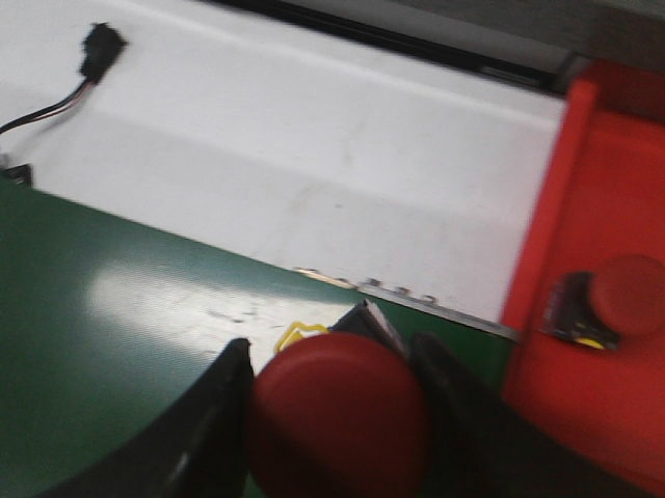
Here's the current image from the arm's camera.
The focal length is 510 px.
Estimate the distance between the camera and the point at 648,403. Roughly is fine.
Looks like 281 millimetres.
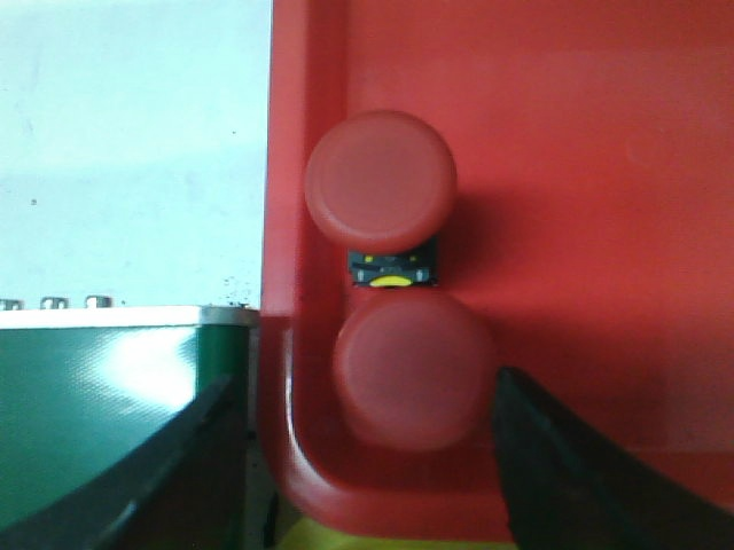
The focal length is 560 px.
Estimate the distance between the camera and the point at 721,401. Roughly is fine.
Looks like 191 millimetres.
